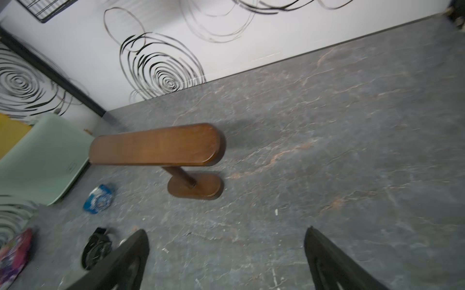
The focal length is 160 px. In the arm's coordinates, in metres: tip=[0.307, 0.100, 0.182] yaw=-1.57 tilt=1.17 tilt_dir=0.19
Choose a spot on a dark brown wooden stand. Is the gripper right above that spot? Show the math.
Dark brown wooden stand: at (191, 145)
Spot straight below the gripper: (281, 262)
Gap right in the picture ≈ -0.056 m
Gap up in the picture ≈ 0.094 m
Picture right, in the arm's axes = (cos(yaw), sin(yaw)) = (cos(-1.57), sin(-1.57)) = (0.001, -1.000)
Picture up, in the arm's axes = (-sin(yaw), cos(yaw)) = (1.000, 0.001)
Move = gap right · picture right + gap up · picture up = -0.056 · (0.001, -1.000) + 0.094 · (1.000, 0.001) = (0.094, 0.056) m
Goal = tip + move = (0.307, 0.100) + (0.094, 0.056) = (0.401, 0.156) m
Distance to move = √(0.094² + 0.056²) = 0.109 m
Lined up (within 0.02 m)? 0.109 ≥ 0.02, so no
